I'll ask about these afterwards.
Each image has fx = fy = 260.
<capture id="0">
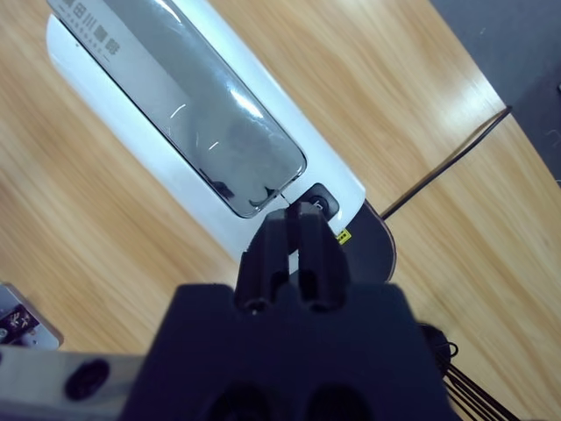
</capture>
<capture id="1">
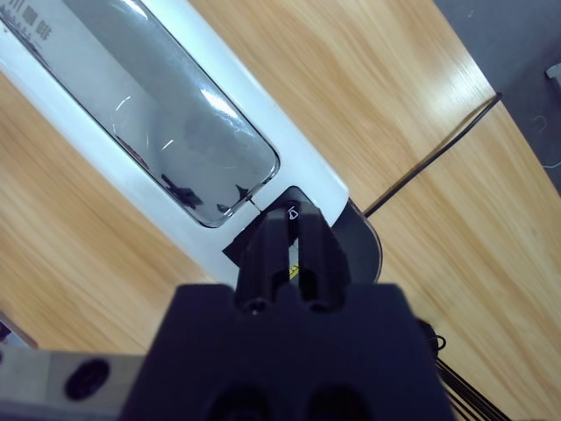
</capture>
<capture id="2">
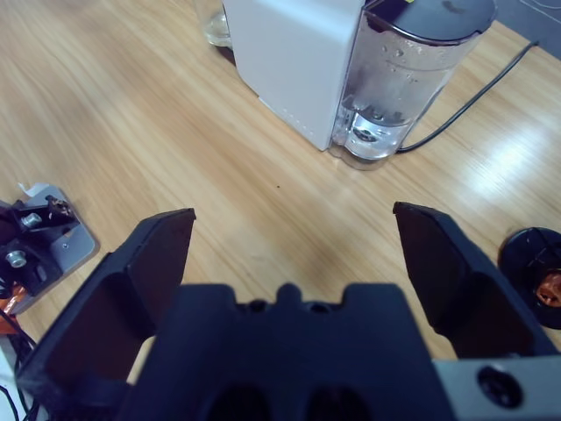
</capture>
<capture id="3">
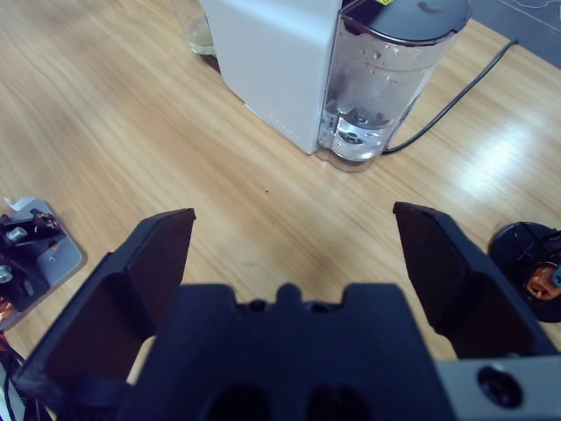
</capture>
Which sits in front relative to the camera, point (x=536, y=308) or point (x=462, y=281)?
Point (x=462, y=281).
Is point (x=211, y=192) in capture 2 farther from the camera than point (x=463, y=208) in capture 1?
No.
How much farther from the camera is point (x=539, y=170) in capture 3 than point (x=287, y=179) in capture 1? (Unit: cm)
19.9cm.
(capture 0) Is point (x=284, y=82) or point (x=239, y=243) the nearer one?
Point (x=239, y=243).
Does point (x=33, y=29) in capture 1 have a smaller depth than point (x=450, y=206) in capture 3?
Yes.
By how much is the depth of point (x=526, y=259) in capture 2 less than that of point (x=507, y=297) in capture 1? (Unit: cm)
13.0cm.
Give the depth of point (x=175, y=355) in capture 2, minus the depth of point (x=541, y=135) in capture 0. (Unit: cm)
-115.5cm.
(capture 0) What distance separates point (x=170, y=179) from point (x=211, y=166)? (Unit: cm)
About 3.1cm.
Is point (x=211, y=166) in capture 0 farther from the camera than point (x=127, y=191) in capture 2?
No.
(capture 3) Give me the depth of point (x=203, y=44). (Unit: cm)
About 37.2cm.
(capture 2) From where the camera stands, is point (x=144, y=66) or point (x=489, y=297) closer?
Point (x=489, y=297).
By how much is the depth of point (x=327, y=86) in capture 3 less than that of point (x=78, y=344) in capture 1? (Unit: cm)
8.7cm.
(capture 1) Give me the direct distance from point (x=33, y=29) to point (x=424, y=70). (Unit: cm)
About 40.5cm.
